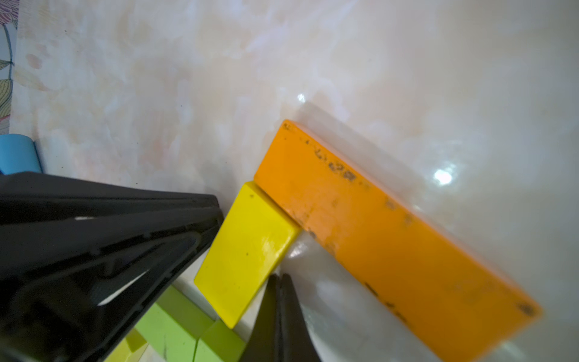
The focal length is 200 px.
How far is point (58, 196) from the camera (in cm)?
6.5
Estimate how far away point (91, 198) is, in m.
0.071
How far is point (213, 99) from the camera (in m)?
0.114
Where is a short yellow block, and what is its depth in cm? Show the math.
Pixel: (258, 233)
Endpoints: (215, 237), (269, 274)
Size in pixels = √((269 − 215)² + (274 − 237)²) = 65 px
True size ≈ 2.9 cm
Depth = focal length × true size ÷ size in pixels = 200 × 2.9 ÷ 65 = 8.9 cm
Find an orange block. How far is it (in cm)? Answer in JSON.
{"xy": [463, 309], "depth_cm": 5.7}
